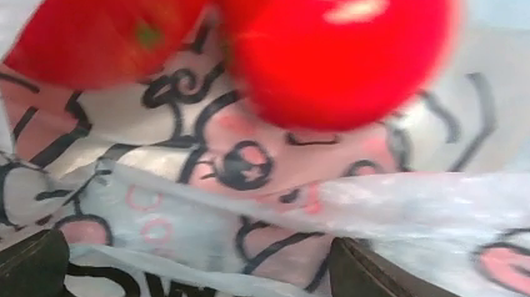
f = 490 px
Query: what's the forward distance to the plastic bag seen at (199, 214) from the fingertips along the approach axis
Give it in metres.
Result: 0.015 m
